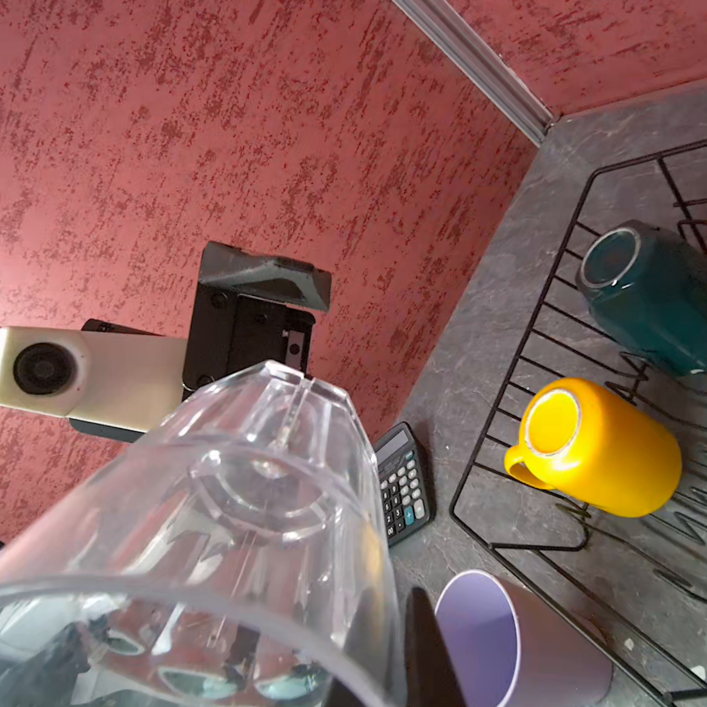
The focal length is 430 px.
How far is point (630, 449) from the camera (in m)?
0.30
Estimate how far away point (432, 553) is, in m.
0.56
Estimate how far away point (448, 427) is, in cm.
62.7
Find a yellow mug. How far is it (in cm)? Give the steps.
Pixel: (592, 449)
Opposite edges: (578, 499), (623, 399)
Size in pixels = √((623 − 578)² + (499 − 399)²) = 110 px
Actual size ≈ 7.4 cm
Depth = focal length × actual size ÷ size in pixels = 430 × 7.4 ÷ 110 = 28.9 cm
